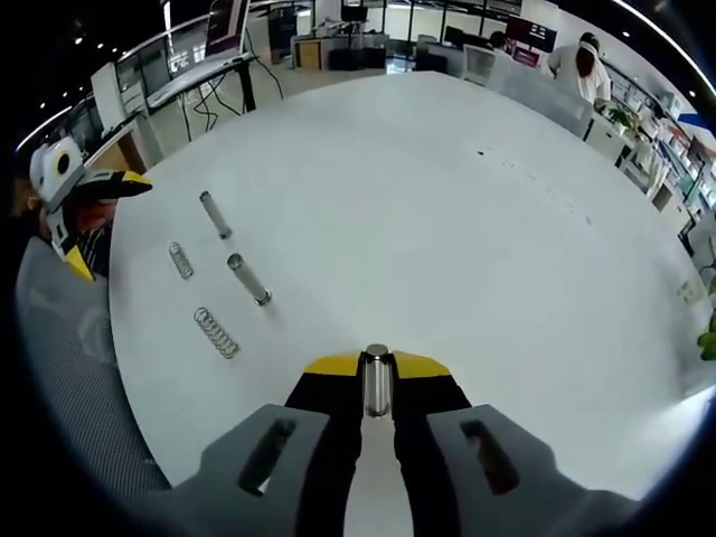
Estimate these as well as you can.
Operator: Is pixel (232, 385) or is pixel (384, 254) the farther one from the camera?
Robot: Pixel (384, 254)
Operator: Camera distance of pixel (530, 358) in cm?
Robot: 15.8 cm
Operator: distance from camera to pixel (187, 313) in cm?
Robot: 17.7 cm
Operator: Next: depth of pixel (324, 232) minus depth of pixel (486, 299). Measure in cm.
Robot: 4.7 cm
